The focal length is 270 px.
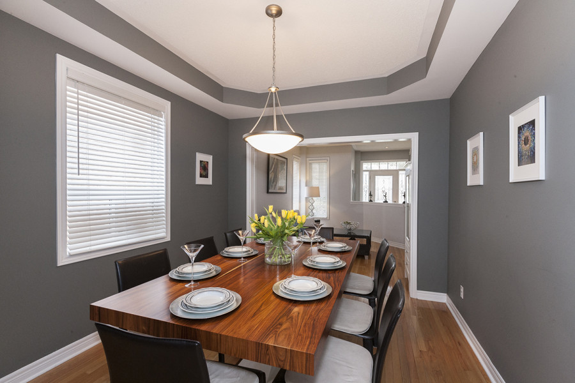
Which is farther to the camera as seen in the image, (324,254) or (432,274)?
(432,274)

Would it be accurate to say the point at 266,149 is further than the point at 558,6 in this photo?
Yes

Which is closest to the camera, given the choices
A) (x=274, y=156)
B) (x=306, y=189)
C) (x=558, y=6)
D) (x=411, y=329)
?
(x=558, y=6)

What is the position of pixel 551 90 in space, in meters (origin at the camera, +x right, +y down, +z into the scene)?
(1.24, -0.47, 1.27)

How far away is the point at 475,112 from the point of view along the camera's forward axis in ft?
7.64

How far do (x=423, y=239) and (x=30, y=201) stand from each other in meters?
3.78

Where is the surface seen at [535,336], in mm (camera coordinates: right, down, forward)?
(1280, 751, 1393)

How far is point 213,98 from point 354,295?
106 inches

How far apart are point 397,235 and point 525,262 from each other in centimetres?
527

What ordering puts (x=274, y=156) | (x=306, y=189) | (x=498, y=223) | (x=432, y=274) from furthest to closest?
(x=306, y=189)
(x=274, y=156)
(x=432, y=274)
(x=498, y=223)

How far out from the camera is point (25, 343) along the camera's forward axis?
183 cm

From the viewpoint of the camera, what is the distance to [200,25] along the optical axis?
7.11 feet

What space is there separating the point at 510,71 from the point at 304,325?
1938mm

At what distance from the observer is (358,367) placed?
4.28 ft

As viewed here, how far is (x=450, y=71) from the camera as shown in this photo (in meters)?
2.51

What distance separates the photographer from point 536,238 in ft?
4.57

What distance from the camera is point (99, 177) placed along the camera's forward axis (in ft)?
7.56

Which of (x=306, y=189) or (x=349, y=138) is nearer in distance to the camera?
(x=349, y=138)

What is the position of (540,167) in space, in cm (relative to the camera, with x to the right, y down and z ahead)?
(125, -12, 133)

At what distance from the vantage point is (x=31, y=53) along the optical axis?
1.84 metres

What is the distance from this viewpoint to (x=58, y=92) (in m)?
1.98

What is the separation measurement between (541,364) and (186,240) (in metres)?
3.23

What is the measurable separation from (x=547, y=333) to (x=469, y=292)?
4.06 ft
